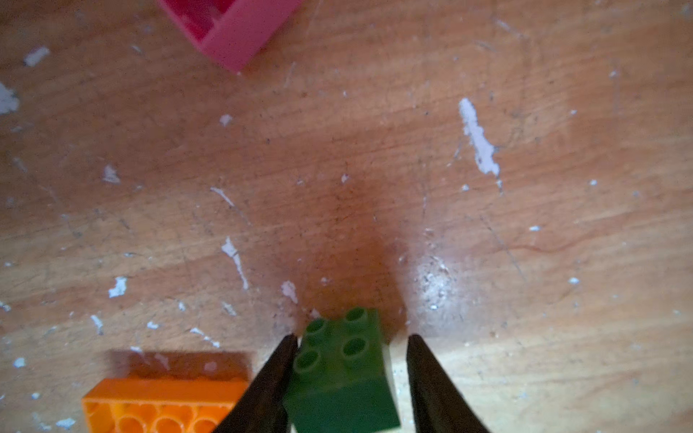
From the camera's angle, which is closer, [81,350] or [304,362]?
[304,362]

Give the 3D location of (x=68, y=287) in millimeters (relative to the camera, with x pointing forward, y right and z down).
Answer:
(101, -118, 31)

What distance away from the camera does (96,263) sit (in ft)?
0.324

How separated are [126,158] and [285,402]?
0.097 meters

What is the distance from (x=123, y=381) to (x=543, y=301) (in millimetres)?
178

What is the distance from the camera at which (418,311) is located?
0.326 feet

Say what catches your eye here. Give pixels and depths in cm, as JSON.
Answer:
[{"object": "dark green lego brick", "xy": [343, 367], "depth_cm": 7.4}, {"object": "pink brick", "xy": [232, 29], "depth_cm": 6.5}, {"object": "orange brick", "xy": [160, 405], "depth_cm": 9.8}]

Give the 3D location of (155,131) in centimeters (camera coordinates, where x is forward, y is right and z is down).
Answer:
(8.8, -7.1, -2.7)

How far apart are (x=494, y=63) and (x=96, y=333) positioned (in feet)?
0.613

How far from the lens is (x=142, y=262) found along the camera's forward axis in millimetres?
98

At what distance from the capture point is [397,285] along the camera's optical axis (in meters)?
0.097

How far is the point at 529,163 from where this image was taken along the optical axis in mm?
87

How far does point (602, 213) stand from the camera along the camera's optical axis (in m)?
0.090

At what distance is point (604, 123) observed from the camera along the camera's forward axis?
0.276ft

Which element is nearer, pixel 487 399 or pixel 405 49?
pixel 405 49

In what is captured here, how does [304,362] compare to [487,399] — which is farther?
[487,399]

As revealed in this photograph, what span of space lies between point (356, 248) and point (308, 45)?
6.9cm

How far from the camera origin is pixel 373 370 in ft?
0.229
